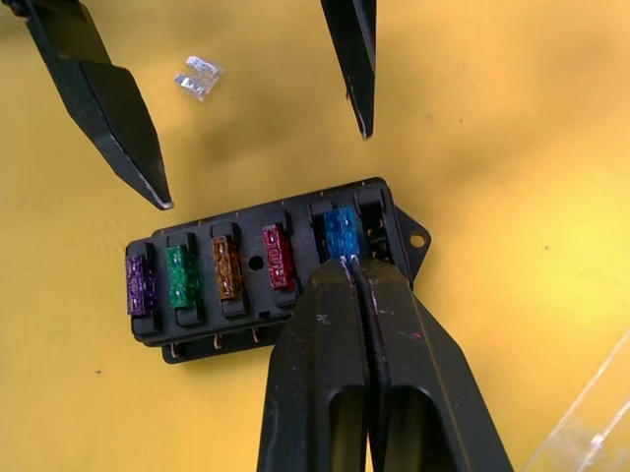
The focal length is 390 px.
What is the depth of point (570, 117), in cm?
14.1
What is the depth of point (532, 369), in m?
0.13
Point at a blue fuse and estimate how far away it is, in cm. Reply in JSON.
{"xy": [340, 221], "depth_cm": 11.7}
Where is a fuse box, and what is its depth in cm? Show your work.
Pixel: (215, 282)
Endpoints: (128, 308), (428, 234)
Size in pixels = √((428 - 128)² + (308 - 234)²) = 309 px
Real size ≈ 10.0 cm
Depth = focal length · real size / size in pixels = 390 · 10.0 / 309 = 12.6 cm
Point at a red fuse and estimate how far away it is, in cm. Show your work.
Pixel: (277, 241)
Endpoints: (274, 224), (284, 289)
Size in pixels = √((284 - 274)² + (289 - 224)²) = 66 px
Real size ≈ 2.0 cm
Depth = focal length · real size / size in pixels = 390 · 2.0 / 66 = 11.8 cm
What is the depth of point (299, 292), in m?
0.12
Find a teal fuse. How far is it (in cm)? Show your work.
Pixel: (184, 294)
Endpoints: (181, 246), (185, 306)
Size in pixels = √((185 - 181)² + (306 - 246)²) = 60 px
Real size ≈ 1.9 cm
Depth = focal length · real size / size in pixels = 390 · 1.9 / 60 = 12.3 cm
